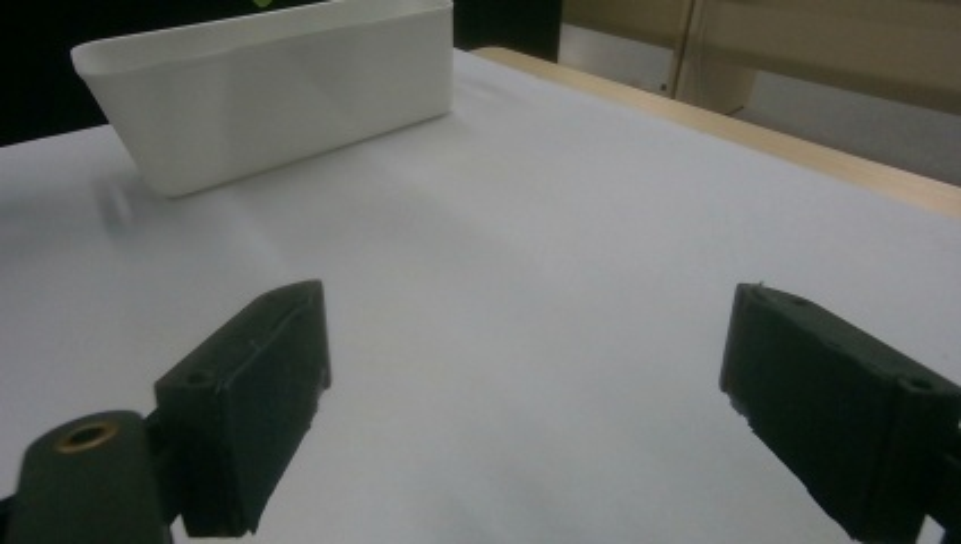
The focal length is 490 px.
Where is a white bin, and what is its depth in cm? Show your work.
Pixel: (232, 96)
Opposite edges: (111, 122), (448, 66)
Apparent size = √((448 − 111)² + (122 − 66)²) = 342 px
Actual size ≈ 25.9 cm
Depth = focal length × actual size ÷ apparent size = 490 × 25.9 ÷ 342 = 37.1 cm
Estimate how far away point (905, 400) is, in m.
0.064
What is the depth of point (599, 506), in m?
0.186
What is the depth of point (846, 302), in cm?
26.3
